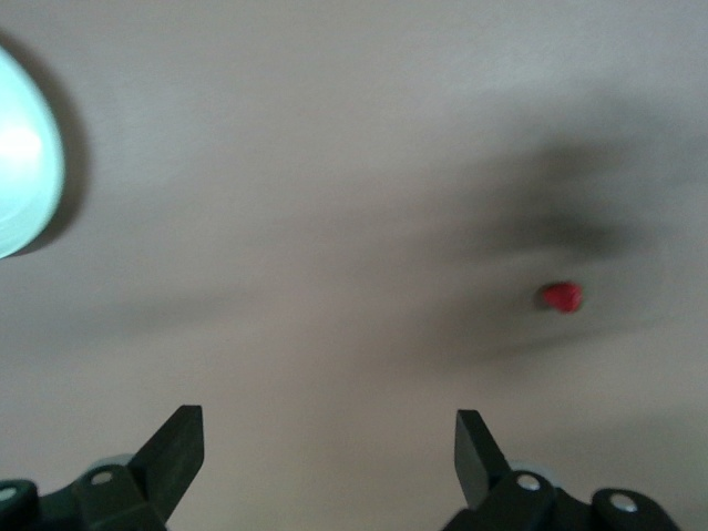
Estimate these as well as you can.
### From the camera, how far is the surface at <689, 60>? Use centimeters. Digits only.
38.8

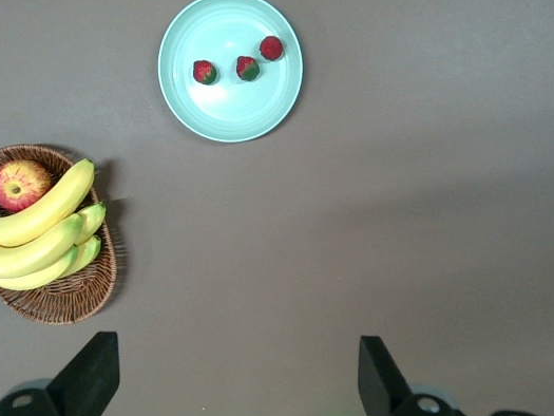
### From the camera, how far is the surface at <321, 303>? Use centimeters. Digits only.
65.5

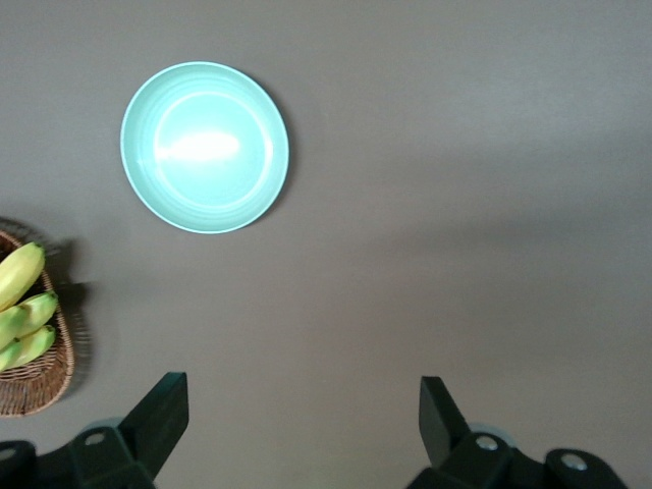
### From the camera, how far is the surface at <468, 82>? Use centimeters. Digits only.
47.2

